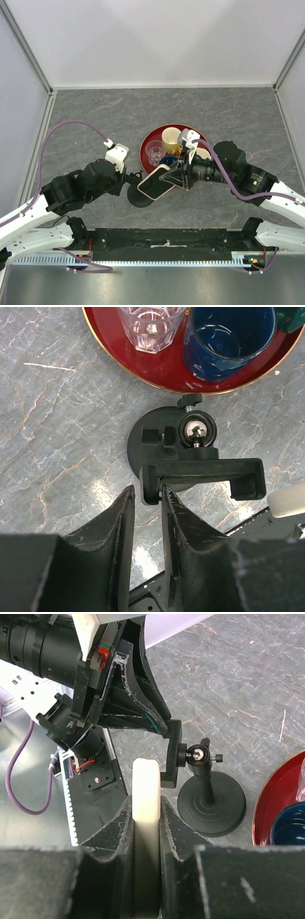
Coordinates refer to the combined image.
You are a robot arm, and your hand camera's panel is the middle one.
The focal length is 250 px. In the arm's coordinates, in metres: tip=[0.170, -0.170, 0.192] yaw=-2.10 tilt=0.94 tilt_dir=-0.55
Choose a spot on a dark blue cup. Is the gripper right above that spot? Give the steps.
Dark blue cup: at (230, 339)
Spot straight below the gripper: (148, 491)
Error right in the image ≈ 0.110 m
Error up in the image ≈ 0.187 m
Image right, in the arm's axes = (cos(yaw), sin(yaw)) = (cos(-2.10), sin(-2.10)) = (-0.505, -0.863)
Image up, in the arm's axes = (-sin(yaw), cos(yaw)) = (0.863, -0.505)
Move = error right × image right + error up × image up = 0.110 × (-0.505, -0.863) + 0.187 × (0.863, -0.505) = (0.106, -0.189) m
Goal = tip + move = (0.170, -0.170) + (0.106, -0.189) = (0.276, -0.359) m
Distance to move = √(0.106² + (-0.189)²) = 0.217 m
Lined up (within 0.02 m)? 0.217 ≥ 0.02, so no
